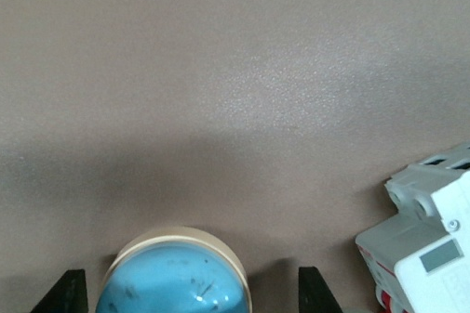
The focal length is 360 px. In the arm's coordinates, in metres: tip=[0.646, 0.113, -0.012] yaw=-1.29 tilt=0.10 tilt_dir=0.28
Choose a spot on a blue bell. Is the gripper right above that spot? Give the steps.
Blue bell: at (175, 300)
Where the gripper would land: (192, 274)
Offset right in the image ≈ -0.003 m
Offset up in the image ≈ 0.008 m, after correcting for the viewing angle (in raw pixels, the point is below the landing spot)
Image right, in the arm's axes = (cos(yaw), sin(yaw)) = (cos(-1.29), sin(-1.29)) = (0.277, -0.961)
Image up, in the arm's axes = (-sin(yaw), cos(yaw)) = (0.961, 0.277)
Move = offset right × image right + offset up × image up = -0.003 × (0.277, -0.961) + 0.008 × (0.961, 0.277) = (0.007, 0.005) m
Goal = tip + move = (0.646, 0.113) + (0.007, 0.005) = (0.653, 0.118) m
Distance to move = √(0.007² + 0.005²) = 0.009 m
Lined up (within 0.02 m)? 0.009 < 0.02, so yes
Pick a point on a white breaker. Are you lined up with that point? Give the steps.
White breaker: at (452, 259)
Where the gripper would land: (192, 274)
Offset right in the image ≈ 0.091 m
Offset up in the image ≈ 0.020 m
Image right, in the arm's axes = (cos(yaw), sin(yaw)) = (cos(-1.29), sin(-1.29)) = (0.277, -0.961)
Image up, in the arm's axes = (-sin(yaw), cos(yaw)) = (0.961, 0.277)
Move = offset right × image right + offset up × image up = 0.091 × (0.277, -0.961) + 0.020 × (0.961, 0.277) = (0.044, -0.082) m
Goal = tip + move = (0.646, 0.113) + (0.044, -0.082) = (0.690, 0.031) m
Distance to move = √(0.044² + (-0.082)²) = 0.093 m
Lined up (within 0.02 m)? 0.093 ≥ 0.02, so no
